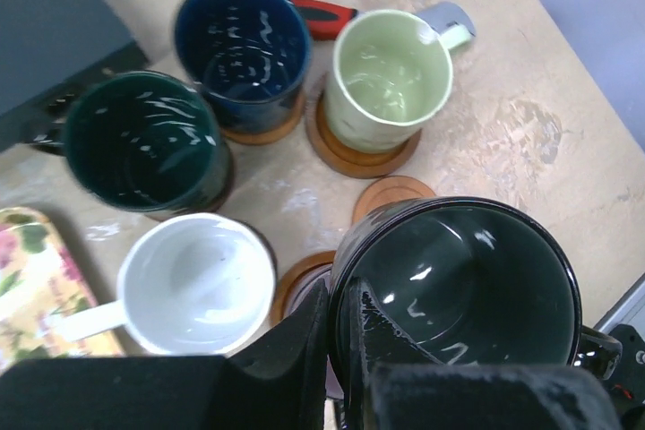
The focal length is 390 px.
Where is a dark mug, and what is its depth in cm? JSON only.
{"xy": [139, 141], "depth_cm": 28.6}
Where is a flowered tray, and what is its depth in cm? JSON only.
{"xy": [33, 287], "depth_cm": 28.9}
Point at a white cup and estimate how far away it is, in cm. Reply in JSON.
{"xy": [196, 270], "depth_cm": 31.2}
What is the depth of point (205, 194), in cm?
27.1
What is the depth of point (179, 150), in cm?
31.2
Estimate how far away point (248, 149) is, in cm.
33.9
